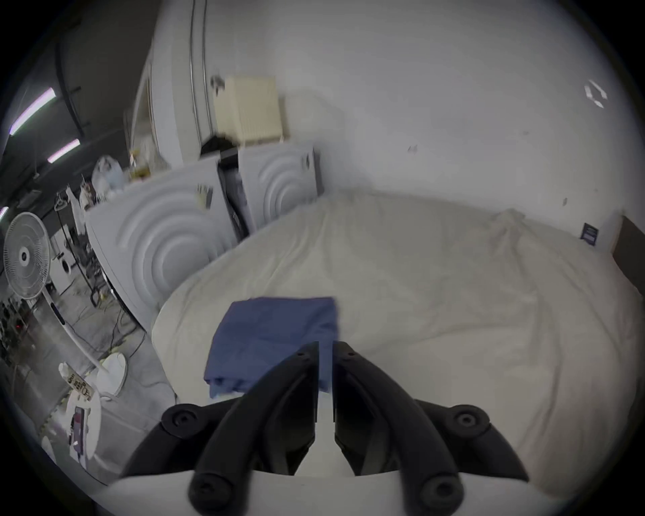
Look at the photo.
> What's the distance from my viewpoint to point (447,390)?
~19.3cm
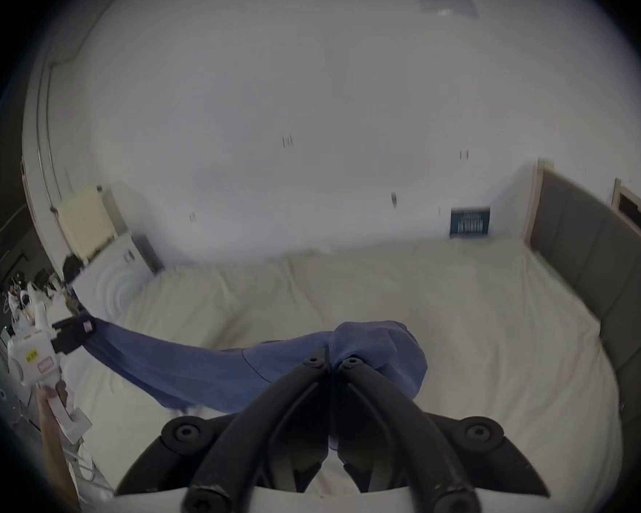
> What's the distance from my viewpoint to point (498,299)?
~40.2cm
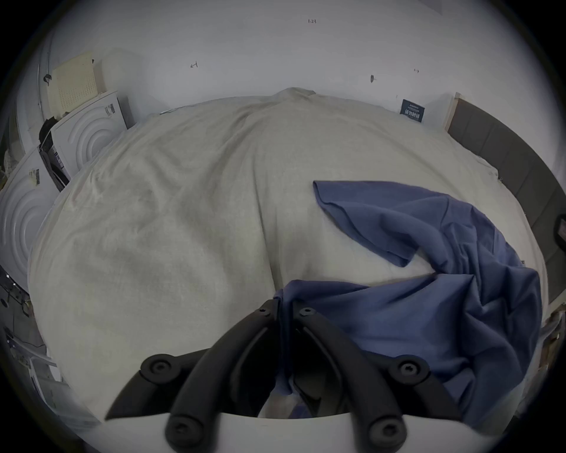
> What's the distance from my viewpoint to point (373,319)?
~11.2cm
